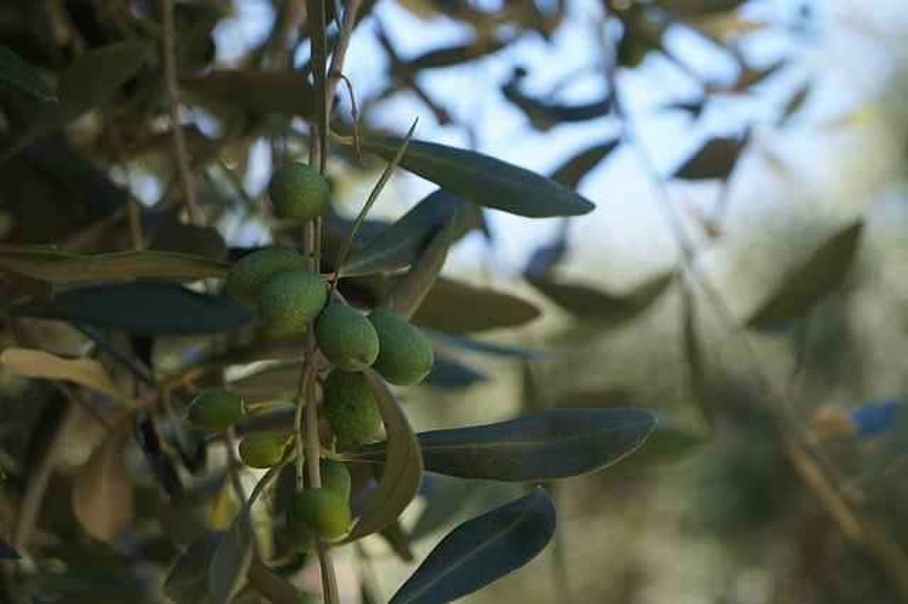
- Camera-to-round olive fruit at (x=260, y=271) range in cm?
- 32.8 cm
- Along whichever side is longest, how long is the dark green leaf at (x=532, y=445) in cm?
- 6.2 cm
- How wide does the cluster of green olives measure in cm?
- 4.7 cm
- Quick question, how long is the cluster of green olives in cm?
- 7.2 cm
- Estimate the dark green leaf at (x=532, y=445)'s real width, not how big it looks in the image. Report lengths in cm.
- 1.3 cm
